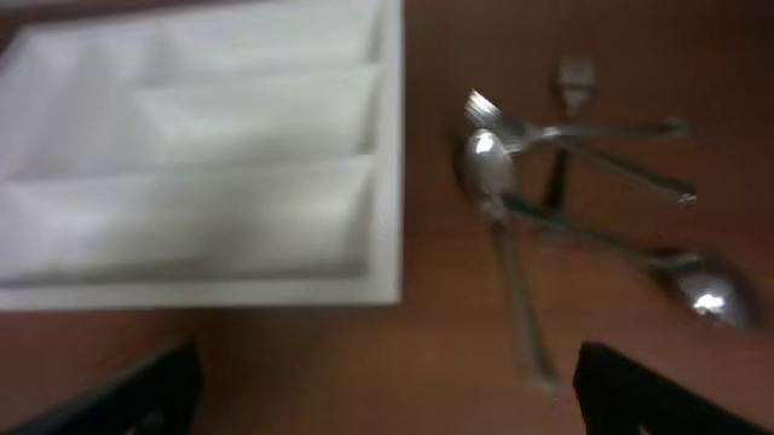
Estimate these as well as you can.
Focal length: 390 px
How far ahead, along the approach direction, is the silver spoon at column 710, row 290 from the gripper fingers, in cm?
14.4 cm
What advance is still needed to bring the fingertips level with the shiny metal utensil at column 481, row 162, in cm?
24.0 cm
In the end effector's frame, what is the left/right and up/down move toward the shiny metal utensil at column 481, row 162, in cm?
Right by 7.9 cm / down by 2.3 cm
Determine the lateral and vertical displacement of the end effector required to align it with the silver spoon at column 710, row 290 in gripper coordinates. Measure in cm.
Right by 21.6 cm / down by 8.1 cm
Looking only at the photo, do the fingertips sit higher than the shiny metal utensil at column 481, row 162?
No
